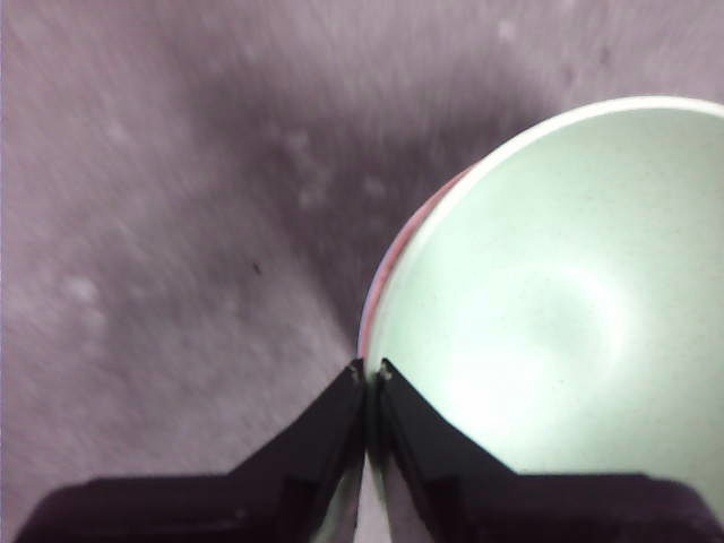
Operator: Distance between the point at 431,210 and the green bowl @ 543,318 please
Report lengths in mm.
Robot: 79 mm
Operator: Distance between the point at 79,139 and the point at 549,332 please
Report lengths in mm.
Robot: 242 mm
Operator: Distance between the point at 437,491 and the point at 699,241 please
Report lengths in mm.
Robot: 145 mm
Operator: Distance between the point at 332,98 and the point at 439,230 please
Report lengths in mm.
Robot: 150 mm
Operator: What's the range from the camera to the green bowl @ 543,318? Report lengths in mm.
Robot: 182 mm
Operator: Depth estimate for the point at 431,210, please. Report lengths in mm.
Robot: 126 mm
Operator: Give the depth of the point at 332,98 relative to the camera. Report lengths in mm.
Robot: 272 mm
